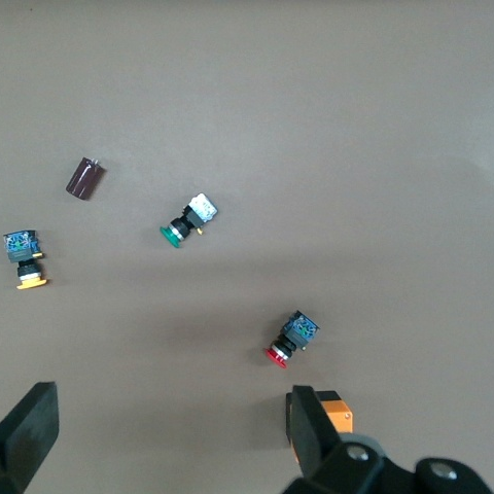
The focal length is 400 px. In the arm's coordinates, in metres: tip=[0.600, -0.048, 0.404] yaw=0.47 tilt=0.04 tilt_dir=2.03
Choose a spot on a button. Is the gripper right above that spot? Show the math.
Button: at (27, 263)
Going straight down, the gripper lands at: (194, 267)
Error right in the picture ≈ -0.227 m
Error up in the picture ≈ 0.010 m
Picture right, in the arm's axes = (cos(yaw), sin(yaw)) = (cos(0.47), sin(0.47)) = (0.892, 0.453)
Picture up, in the arm's axes = (-sin(yaw), cos(yaw)) = (-0.453, 0.892)
Move = error right × picture right + error up × picture up = -0.227 × (0.892, 0.453) + 0.010 × (-0.453, 0.892) = (-0.207, -0.094) m
Goal = tip + move = (0.600, -0.048) + (-0.207, -0.094) = (0.393, -0.142) m
Distance to move = √((-0.207)² + (-0.094)²) = 0.227 m
Lined up (within 0.02 m)? 0.227 ≥ 0.02, so no
